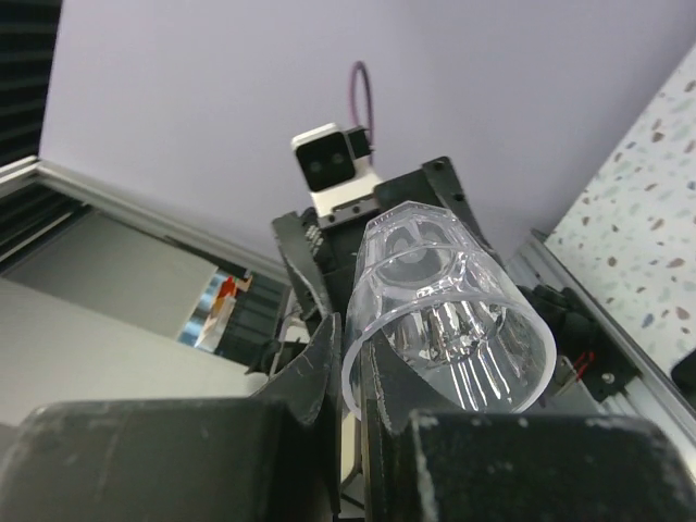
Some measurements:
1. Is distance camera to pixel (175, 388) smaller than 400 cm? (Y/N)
Y
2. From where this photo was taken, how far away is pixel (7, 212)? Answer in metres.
2.738 m
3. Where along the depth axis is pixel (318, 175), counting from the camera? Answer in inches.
13.2 in
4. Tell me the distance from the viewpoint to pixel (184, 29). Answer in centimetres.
67.4 cm
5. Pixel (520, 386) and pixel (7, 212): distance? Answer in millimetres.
3503 mm
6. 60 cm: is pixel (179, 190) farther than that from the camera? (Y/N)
Y
